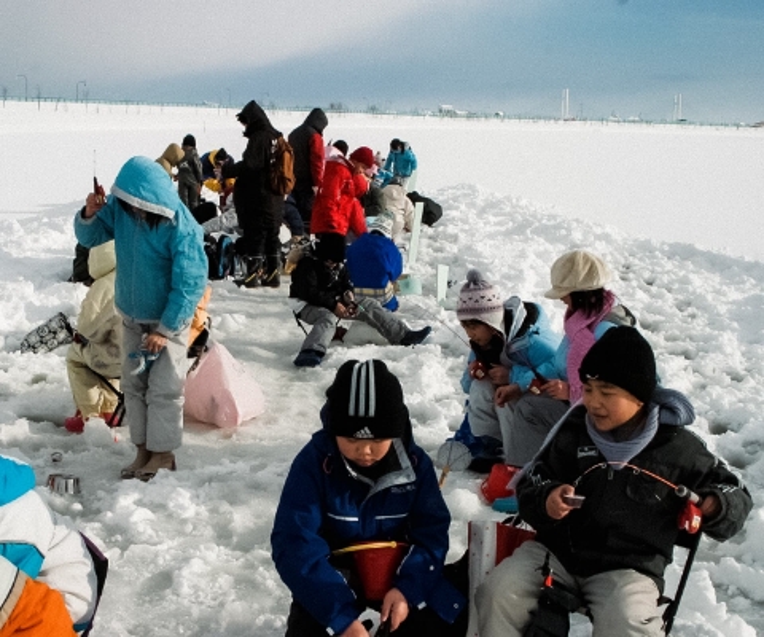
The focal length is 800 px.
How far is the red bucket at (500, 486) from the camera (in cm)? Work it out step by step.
Edge pixels: (518, 468), (487, 504)
True size ~ 25.1 cm
Apparent size = sqrt((518 - 487)**2 + (504 - 468)**2) = 48 px
Depth = focal length * true size / apparent size = 800 * 25.1 / 48 = 418.3 cm
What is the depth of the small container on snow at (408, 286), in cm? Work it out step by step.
Edge pixels: (395, 287), (422, 287)
True size ~ 29.2 cm
Apparent size = 422 - 395 = 27 px
Depth = focal length * true size / apparent size = 800 * 29.2 / 27 = 865.2 cm
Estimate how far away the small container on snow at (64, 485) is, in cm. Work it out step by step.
Edge pixels: (47, 484), (80, 485)
True size ~ 17.5 cm
Apparent size = sqrt((80 - 47)**2 + (485 - 484)**2) = 33 px
Depth = focal length * true size / apparent size = 800 * 17.5 / 33 = 424.2 cm
